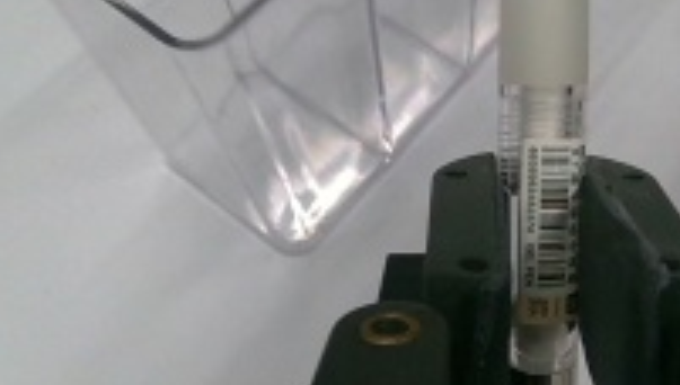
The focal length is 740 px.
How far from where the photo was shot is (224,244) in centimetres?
23.1

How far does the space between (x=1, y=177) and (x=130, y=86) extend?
0.08 meters

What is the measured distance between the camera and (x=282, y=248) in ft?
0.74

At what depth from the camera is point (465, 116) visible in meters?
0.24

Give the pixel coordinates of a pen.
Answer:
[542,62]

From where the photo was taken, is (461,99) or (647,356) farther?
(461,99)

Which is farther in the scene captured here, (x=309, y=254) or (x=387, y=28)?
(x=309, y=254)

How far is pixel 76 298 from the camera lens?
0.23 metres

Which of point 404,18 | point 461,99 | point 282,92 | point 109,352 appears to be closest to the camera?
point 282,92

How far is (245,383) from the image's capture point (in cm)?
21.2

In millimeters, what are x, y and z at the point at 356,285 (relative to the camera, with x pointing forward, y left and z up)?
(220, -6, -28)

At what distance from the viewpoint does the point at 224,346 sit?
0.713 ft

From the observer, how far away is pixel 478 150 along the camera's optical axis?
235mm

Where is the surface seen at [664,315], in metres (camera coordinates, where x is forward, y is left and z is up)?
(0.073, -0.034, -0.013)

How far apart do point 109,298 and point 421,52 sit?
0.375 feet

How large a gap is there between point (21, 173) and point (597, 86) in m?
0.19

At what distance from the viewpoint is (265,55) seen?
14.8 centimetres

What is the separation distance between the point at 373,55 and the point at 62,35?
0.14 m
